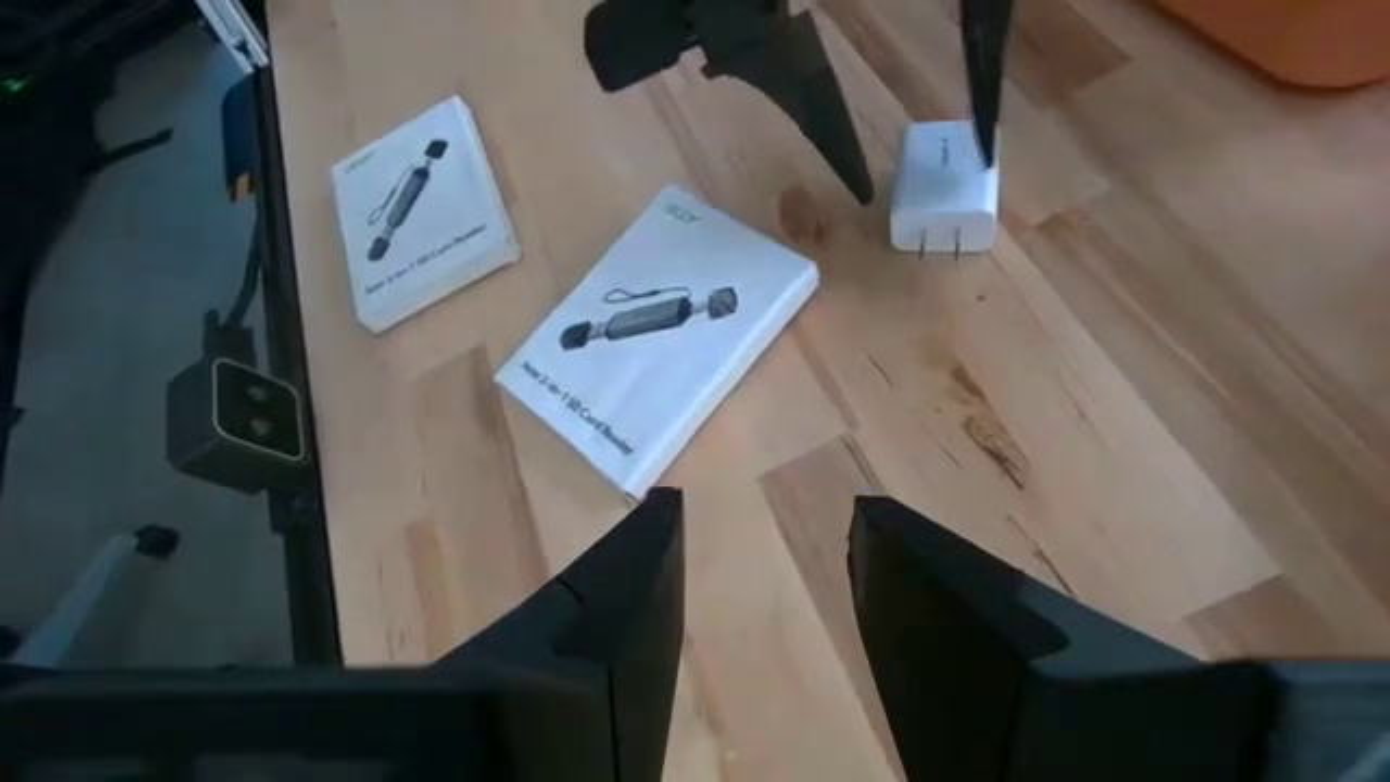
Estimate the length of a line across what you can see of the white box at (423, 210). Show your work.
Real size: about 8.5 cm
Endpoints: (346, 252), (491, 174)
Size in the image = sqrt((491 - 346)^2 + (252 - 174)^2) = 165 px
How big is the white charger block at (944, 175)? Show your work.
Real size: about 5.1 cm
Endpoints: (944, 122), (944, 250)
Size in the image = 250 - 122 = 128 px
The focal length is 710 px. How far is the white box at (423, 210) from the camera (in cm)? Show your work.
Depth = focal length * real size / size in the image = 710 * 8.5 / 165 = 36.6 cm
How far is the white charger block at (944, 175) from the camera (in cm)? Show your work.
Depth = focal length * real size / size in the image = 710 * 5.1 / 128 = 28.3 cm
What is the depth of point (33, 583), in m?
1.492
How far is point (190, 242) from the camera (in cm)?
184.6
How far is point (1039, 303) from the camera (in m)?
0.264
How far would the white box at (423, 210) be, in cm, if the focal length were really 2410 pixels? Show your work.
Depth = focal length * real size / size in the image = 2410 * 8.5 / 165 = 124.2 cm
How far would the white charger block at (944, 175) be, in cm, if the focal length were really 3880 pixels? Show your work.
Depth = focal length * real size / size in the image = 3880 * 5.1 / 128 = 154.6 cm
